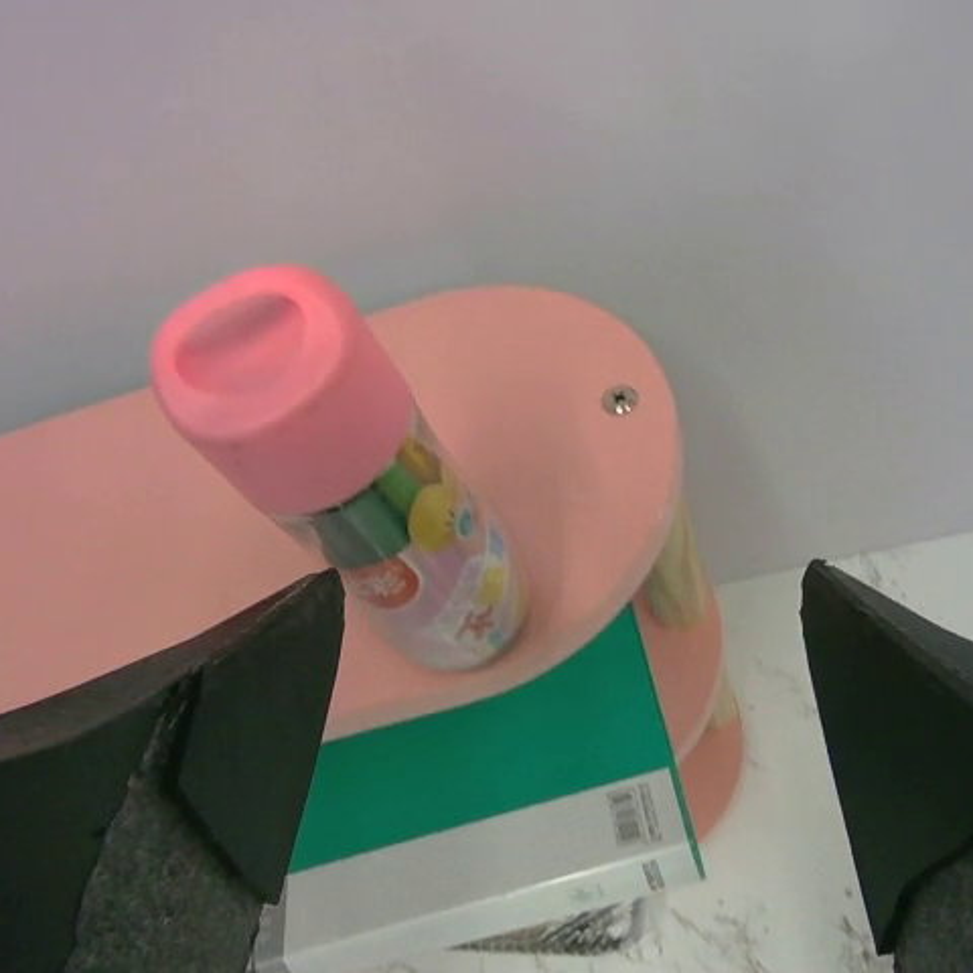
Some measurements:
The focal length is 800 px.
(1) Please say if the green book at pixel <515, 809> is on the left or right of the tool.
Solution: left
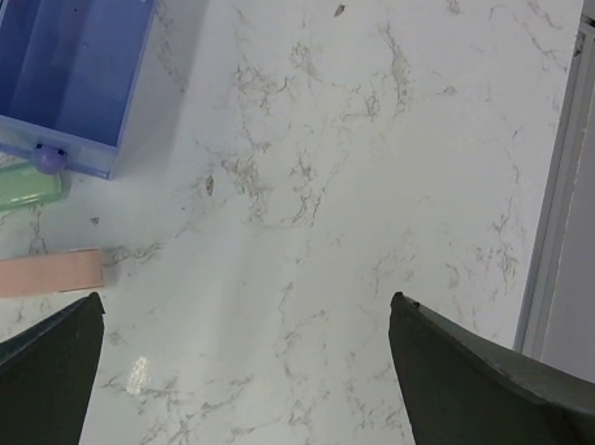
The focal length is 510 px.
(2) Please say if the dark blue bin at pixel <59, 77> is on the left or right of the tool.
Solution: left
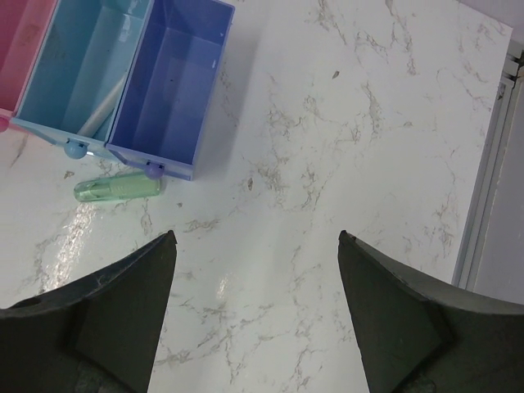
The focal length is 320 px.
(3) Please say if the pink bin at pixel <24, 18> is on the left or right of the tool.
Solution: left
